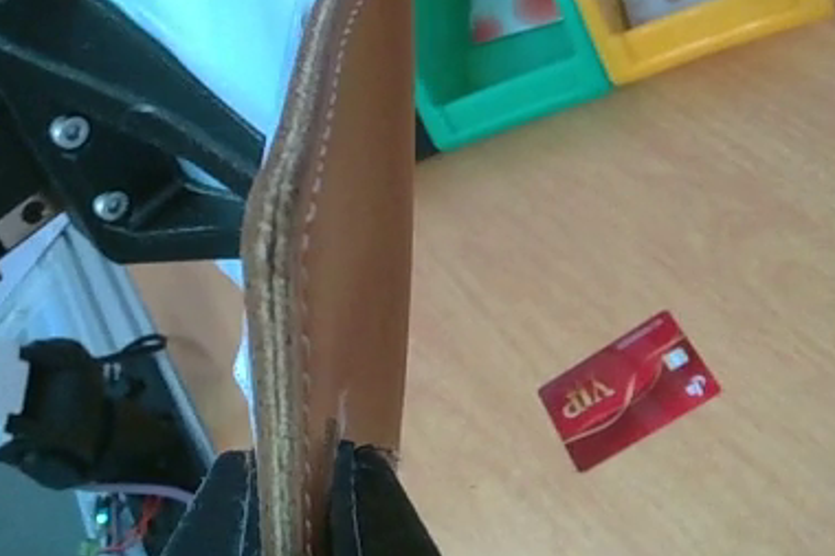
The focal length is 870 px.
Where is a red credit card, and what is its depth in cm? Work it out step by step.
Pixel: (644, 381)
Edge pixels: (557, 430), (696, 350)
Size in the image = sqrt((696 - 557)^2 + (430 - 350)^2) = 160 px
Real size: about 8.5 cm
Distance = focal length * real size / size in the image = 870 * 8.5 / 160 = 46.2 cm
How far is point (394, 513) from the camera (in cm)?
7.5
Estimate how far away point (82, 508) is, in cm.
69.4
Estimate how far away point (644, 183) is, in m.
0.503
